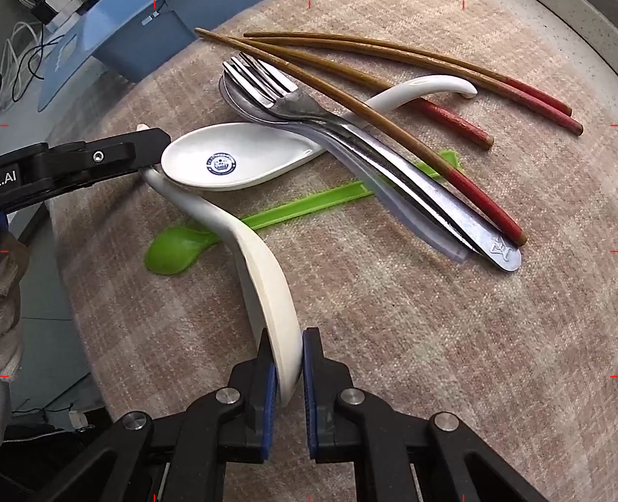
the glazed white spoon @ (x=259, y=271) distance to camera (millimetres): 110
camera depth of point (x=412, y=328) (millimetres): 120
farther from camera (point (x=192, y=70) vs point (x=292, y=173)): point (x=192, y=70)
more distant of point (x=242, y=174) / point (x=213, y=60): point (x=213, y=60)
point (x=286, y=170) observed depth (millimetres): 141
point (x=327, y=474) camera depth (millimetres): 113
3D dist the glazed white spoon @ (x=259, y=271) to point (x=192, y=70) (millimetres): 167
